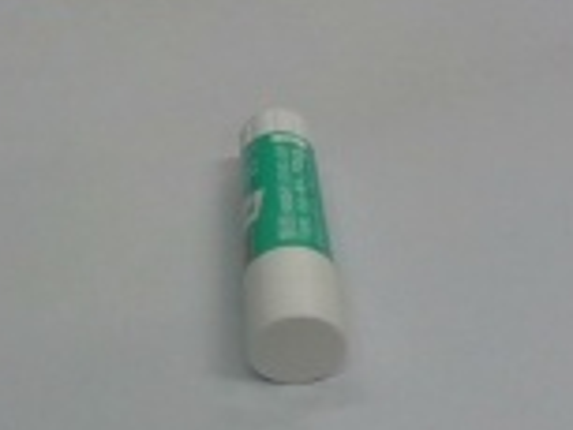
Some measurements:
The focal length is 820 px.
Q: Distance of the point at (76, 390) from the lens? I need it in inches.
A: 8.4 inches
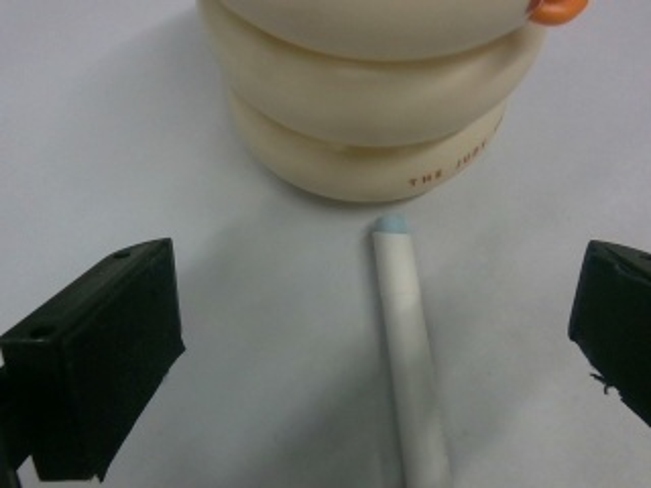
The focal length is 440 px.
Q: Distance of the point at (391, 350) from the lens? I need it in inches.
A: 5.3 inches
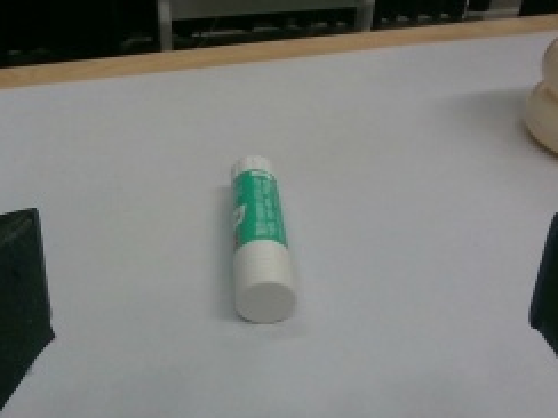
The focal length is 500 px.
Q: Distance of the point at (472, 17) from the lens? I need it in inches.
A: 102.4 inches
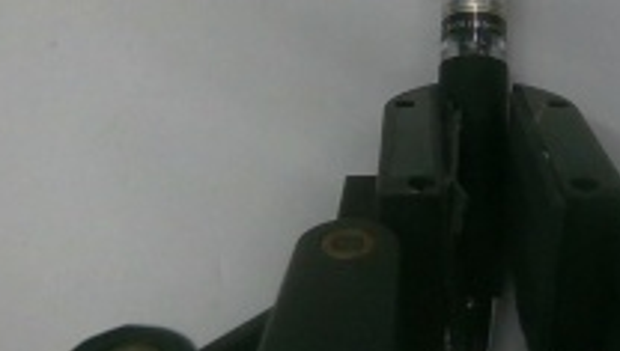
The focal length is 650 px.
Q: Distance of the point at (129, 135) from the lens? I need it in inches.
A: 4.9 inches
